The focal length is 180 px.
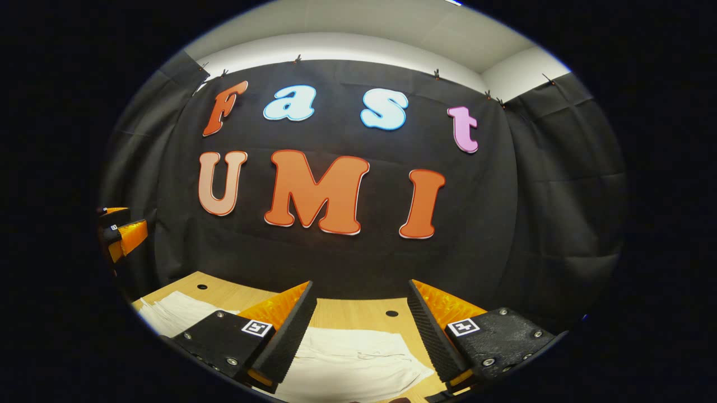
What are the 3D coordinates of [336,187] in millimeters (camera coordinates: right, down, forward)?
(-87, -76, 666)

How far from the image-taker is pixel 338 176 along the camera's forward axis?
0.664 metres

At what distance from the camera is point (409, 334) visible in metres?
0.468

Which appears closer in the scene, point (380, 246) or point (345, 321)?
point (345, 321)

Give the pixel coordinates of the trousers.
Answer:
[358, 364]

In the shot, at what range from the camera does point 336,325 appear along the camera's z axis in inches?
19.71

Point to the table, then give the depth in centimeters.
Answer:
(358, 310), 63.4 centimeters

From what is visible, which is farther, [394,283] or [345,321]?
[394,283]

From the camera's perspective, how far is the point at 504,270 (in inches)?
32.03

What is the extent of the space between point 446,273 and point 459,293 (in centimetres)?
22.9

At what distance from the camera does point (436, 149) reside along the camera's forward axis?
0.724 metres

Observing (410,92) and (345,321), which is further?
(410,92)

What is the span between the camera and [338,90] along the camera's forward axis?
2.190ft

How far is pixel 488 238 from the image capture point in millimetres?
792

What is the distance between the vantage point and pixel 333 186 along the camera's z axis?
0.664 metres

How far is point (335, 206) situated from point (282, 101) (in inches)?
23.48

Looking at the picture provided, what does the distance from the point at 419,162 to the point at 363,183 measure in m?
0.266

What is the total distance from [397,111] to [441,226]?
621 millimetres

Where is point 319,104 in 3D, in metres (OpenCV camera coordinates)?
(-0.175, -0.500, 0.659)
